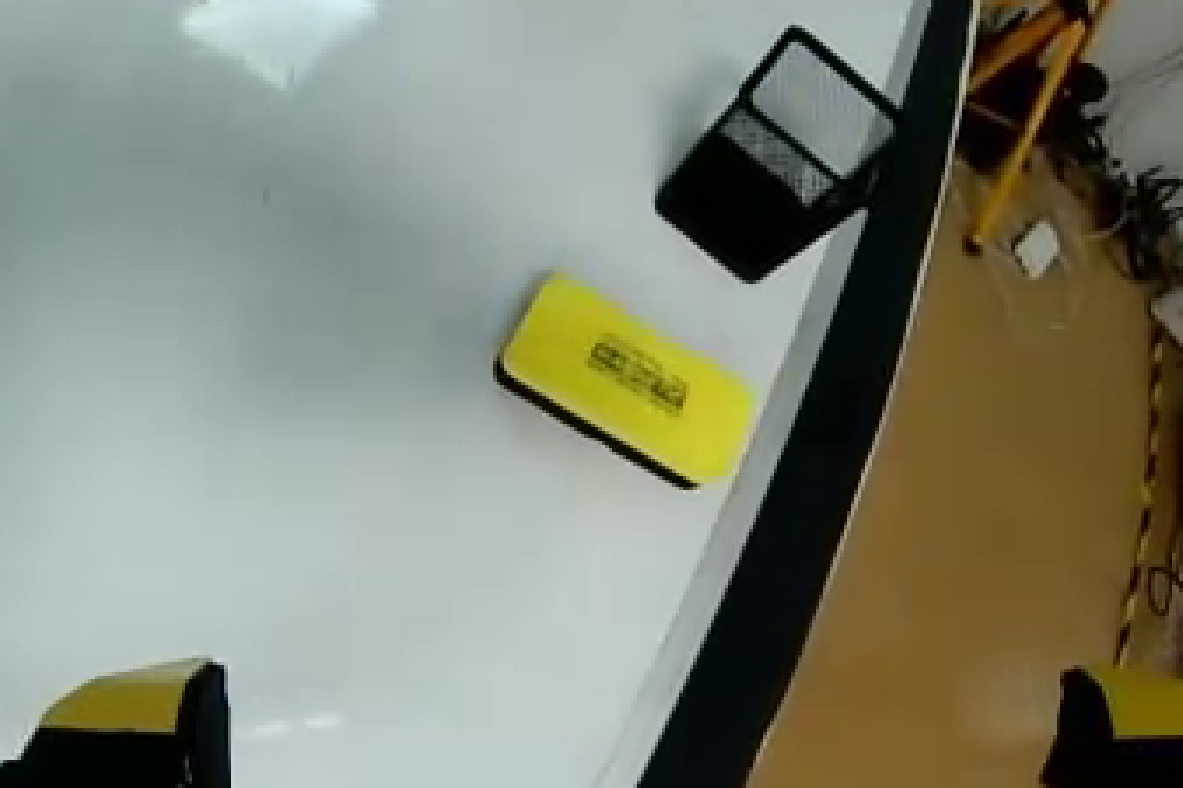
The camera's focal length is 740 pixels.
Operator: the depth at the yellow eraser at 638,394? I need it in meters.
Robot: 0.31
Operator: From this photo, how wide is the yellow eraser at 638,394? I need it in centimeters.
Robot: 5
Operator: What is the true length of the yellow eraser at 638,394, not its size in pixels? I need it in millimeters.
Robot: 109
